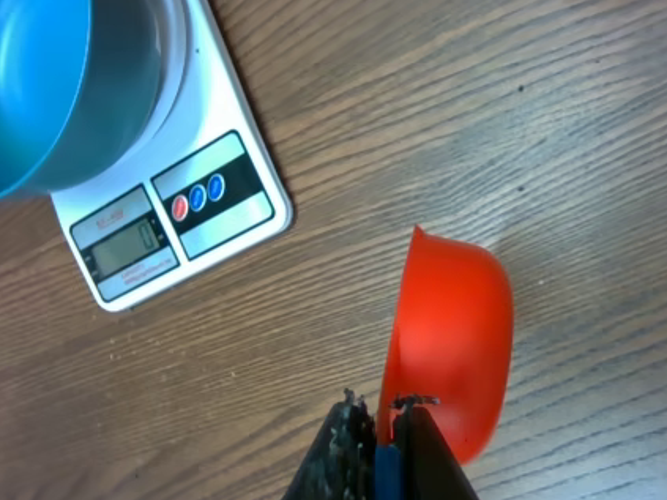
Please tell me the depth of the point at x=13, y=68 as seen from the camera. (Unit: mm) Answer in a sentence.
From the viewpoint of this photo, the point at x=13, y=68 is 338 mm away.

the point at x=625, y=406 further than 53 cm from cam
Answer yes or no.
No

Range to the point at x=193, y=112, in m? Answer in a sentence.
The point at x=193, y=112 appears at a camera distance of 0.309 m.

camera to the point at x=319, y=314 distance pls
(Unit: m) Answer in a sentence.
The estimated depth of the point at x=319, y=314 from the camera is 0.306 m.

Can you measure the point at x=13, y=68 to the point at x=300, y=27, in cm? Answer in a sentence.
The point at x=300, y=27 lies at a distance from the point at x=13, y=68 of about 18.1 cm.

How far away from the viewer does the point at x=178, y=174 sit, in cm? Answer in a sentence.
Along the camera's viewing axis, the point at x=178, y=174 is 31.7 cm out.

